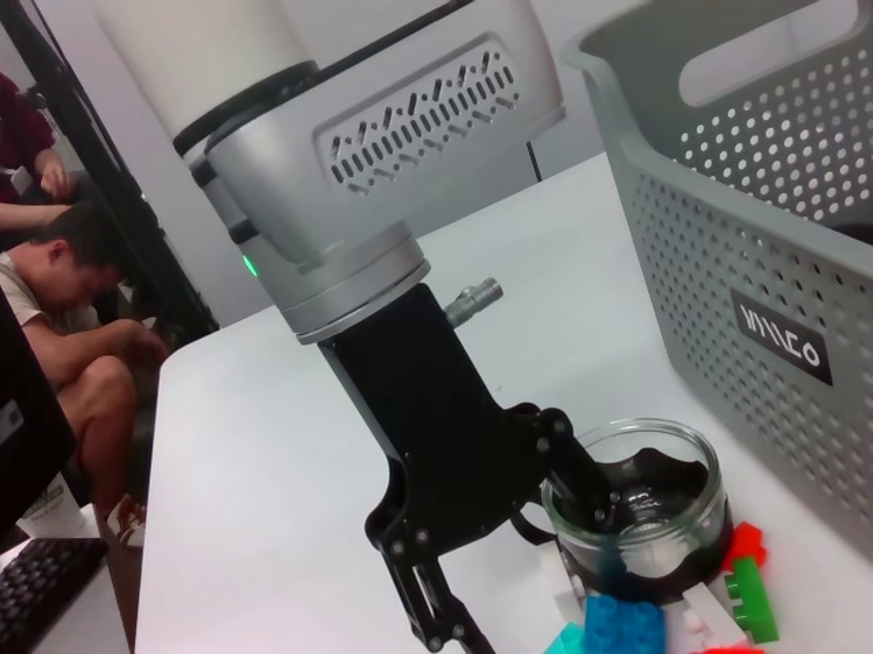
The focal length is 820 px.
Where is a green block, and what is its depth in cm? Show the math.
Pixel: (753, 613)
Edge pixels: (734, 607), (766, 596)
Size in pixels = √((766 − 734)² + (607 − 596)²) = 34 px
Physical size ≈ 1.4 cm
Distance = focal length × physical size / size in pixels = 820 × 1.4 / 34 = 33.8 cm
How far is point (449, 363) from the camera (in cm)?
29.8
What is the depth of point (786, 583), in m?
0.339
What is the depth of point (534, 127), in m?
0.272
